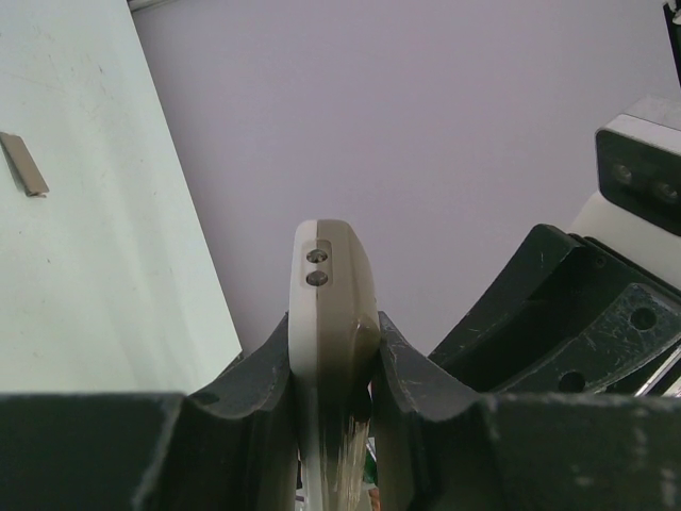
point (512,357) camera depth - 18.1 cm
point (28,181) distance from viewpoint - 36.4 cm
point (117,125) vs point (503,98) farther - point (503,98)
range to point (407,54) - 76.8 cm
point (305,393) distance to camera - 9.6 cm
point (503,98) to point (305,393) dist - 80.2 cm
